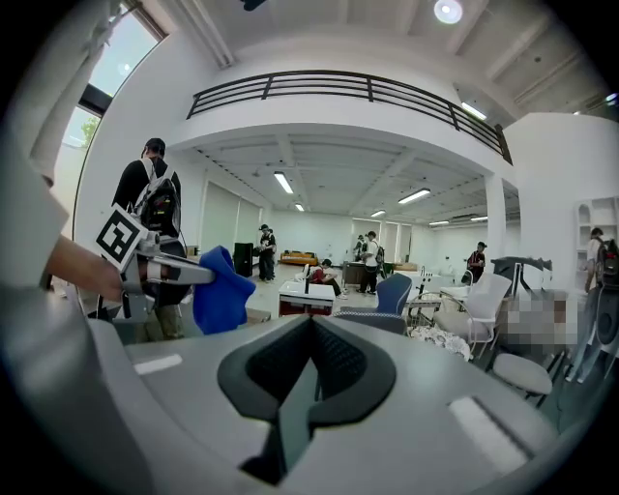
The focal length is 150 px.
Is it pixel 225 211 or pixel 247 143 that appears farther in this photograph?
pixel 225 211

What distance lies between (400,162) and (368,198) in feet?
6.93

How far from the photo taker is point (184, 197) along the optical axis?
2.25 m

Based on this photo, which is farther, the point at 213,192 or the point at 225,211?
the point at 225,211

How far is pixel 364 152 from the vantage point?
2144 millimetres

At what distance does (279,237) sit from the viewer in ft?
16.27

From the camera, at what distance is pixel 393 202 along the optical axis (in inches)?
166.26

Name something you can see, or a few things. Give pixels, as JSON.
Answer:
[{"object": "window", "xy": [120, 58]}]

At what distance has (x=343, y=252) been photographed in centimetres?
482.7

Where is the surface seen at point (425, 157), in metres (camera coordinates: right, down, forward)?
(1.884, -1.468, 1.847)

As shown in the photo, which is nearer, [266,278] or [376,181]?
[376,181]

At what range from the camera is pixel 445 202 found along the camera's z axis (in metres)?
3.44

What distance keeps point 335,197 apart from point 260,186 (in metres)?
2.40

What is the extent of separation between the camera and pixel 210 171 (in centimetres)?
274.7

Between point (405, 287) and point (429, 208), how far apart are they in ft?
15.82

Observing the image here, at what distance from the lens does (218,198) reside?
333.1cm

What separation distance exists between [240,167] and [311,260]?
3436 mm

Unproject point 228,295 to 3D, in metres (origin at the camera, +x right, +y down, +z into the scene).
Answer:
(-0.139, 0.084, 0.218)
